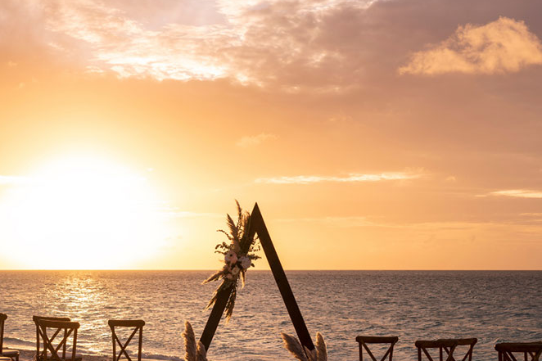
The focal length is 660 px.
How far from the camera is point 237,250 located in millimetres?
13318

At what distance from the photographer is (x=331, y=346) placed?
2833cm

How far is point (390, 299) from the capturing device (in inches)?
2937

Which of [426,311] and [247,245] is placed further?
[426,311]

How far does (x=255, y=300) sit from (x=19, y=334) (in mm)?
35735

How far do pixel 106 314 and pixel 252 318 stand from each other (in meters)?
13.8

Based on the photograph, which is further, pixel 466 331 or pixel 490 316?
pixel 490 316

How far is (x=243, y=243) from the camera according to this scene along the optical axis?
13321 millimetres

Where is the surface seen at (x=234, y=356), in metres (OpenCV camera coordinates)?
(-1.33, 6.43, 23.97)

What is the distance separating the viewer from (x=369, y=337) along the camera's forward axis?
35.3 ft

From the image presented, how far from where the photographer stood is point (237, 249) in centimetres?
1332

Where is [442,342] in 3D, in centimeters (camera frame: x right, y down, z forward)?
(253, 240, 981)

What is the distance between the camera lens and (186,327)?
1325 centimetres

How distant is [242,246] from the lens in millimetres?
13337

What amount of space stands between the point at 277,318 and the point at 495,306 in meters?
33.4

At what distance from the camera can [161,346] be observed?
27053 mm

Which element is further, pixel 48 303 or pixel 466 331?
pixel 48 303

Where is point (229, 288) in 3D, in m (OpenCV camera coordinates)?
(-0.85, 2.21, 13.41)

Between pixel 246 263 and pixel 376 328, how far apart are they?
30.6 metres

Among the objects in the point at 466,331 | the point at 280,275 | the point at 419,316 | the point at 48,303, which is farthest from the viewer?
the point at 48,303

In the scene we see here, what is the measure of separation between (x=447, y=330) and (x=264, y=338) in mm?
18234

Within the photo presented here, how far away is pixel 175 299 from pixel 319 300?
50.7ft

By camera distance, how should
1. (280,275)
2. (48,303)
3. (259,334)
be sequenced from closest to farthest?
(280,275), (259,334), (48,303)
